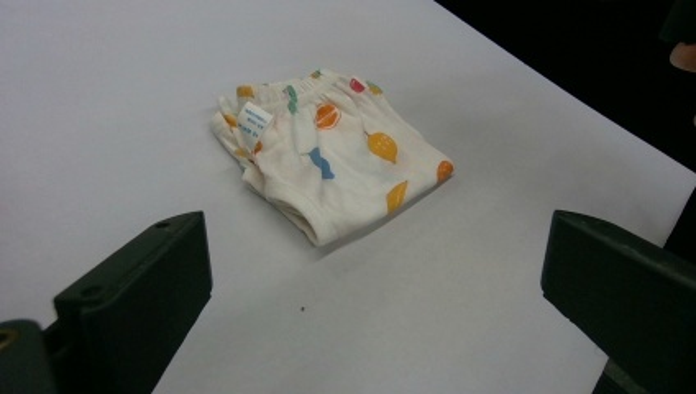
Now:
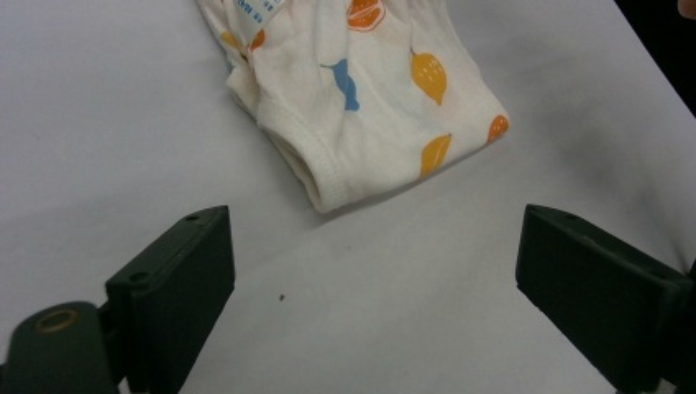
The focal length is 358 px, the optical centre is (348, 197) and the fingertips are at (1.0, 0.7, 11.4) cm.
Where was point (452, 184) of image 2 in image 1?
[418, 216]
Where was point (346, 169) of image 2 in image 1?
[330, 213]
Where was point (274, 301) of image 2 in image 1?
[298, 312]
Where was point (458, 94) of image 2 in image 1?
[408, 153]
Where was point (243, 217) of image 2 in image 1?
[266, 259]
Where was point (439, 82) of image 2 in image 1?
[390, 149]
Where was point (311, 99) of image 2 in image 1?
[297, 174]
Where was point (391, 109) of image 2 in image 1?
[358, 173]
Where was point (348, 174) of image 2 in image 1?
[333, 217]
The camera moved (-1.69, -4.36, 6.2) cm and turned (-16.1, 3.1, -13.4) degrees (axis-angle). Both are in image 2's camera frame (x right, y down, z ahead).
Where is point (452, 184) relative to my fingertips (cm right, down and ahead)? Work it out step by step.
In image 1: (418, 216)
Lens distortion: small
Corrected for the turn = (418, 216) rotated by (16.1, -3.1, 13.4) degrees = (405, 129)
Parallax in y = 129 - 184 = -55 px
Pixels from centre = 129 - 197 = -68 px
Depth = (focal length * move down - pixels from centre * move ahead) / parallax = (358 * (-4.36) - (-68) * 6.2) / (-55) = (-1560.88 - (-421.6)) / (-55) = -1139.28 / (-55) = 20.7 cm
Right of the camera = (x - centre x) * depth / focal length = (452 - 348) * 20.7 / 358 = 6.0 cm
Down from the camera = (y - centre y) * depth / focal length = (184 - 197) * 20.7 / 358 = -0.8 cm
Offset = (right, down, depth) - fingertips = (6.0, -0.8, 20.7) - (1.0, 0.7, 11.4) = (5.0, -1.5, 9.3) cm
Between the fingers? no
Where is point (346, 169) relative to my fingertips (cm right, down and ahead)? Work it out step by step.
In image 1: (330, 213)
Lens distortion: small
Corrected for the turn = (330, 213) rotated by (16.1, -3.1, 13.4) degrees = (318, 104)
Parallax in y = 104 - 169 = -65 px
Pixels from centre = 104 - 197 = -93 px
Depth = (focal length * move down - pixels from centre * move ahead) / parallax = (358 * (-4.36) - (-93) * 6.2) / (-65) = (-1560.88 - (-576.6)) / (-65) = -984.28 / (-65) = 15.1 cm
Right of the camera = (x - centre x) * depth / focal length = (346 - 348) * 15.1 / 358 = -0.1 cm
Down from the camera = (y - centre y) * depth / focal length = (169 - 197) * 15.1 / 358 = -1.2 cm
Offset = (right, down, depth) - fingertips = (-0.1, -1.2, 15.1) - (1.0, 0.7, 11.4) = (-1.1, -1.9, 3.7) cm
Between the fingers? no
